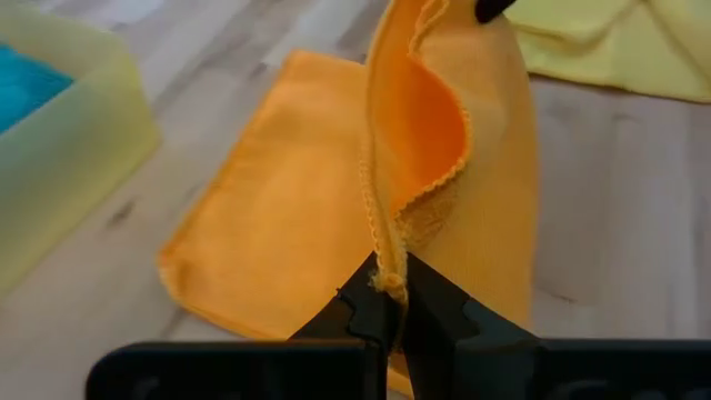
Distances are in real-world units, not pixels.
distance from the point at (559, 135) to the point at (659, 136) is roughly 0.069 m
The point at (170, 180) has a depth from the camera of 0.223 m.
The point at (17, 238) is at a depth of 0.180 m.
A string stretched from the point at (269, 91) to the point at (280, 33) would measure 0.080 m.
The point at (17, 238) and the point at (601, 118) sit about 0.362 m from each other.
Seen from the camera, the point at (269, 91) lies at a depth of 0.262 m.
The distance from the camera to the point at (280, 33) minus the distance to the point at (559, 135) comes out to 0.064 m.
In this image, the depth of the point at (601, 118) is roughly 0.253 m.
